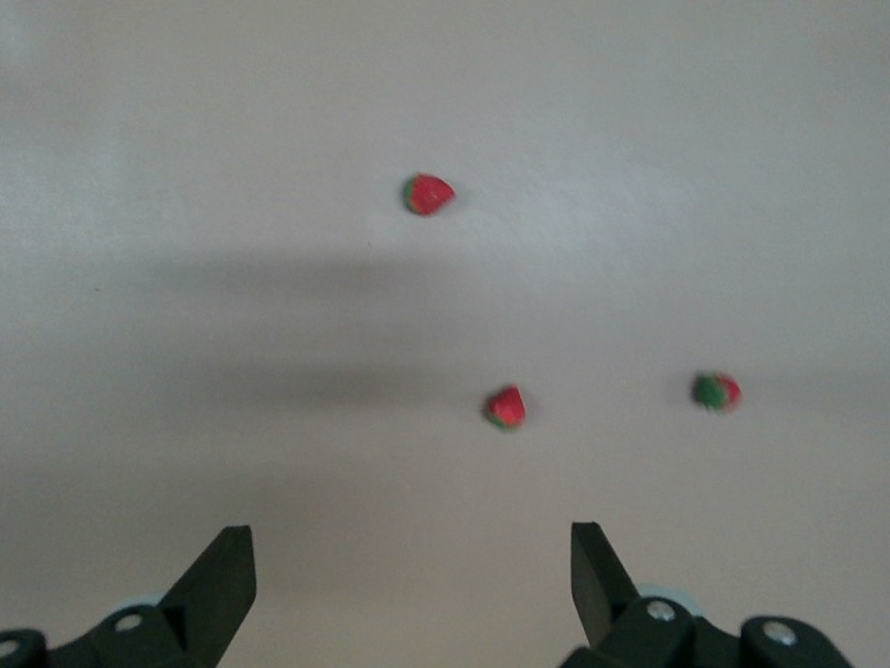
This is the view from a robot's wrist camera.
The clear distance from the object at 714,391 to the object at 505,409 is 14.7 cm.
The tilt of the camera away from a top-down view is 11 deg.
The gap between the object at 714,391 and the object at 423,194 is 25.6 cm.
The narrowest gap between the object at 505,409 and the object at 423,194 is 15.7 cm.
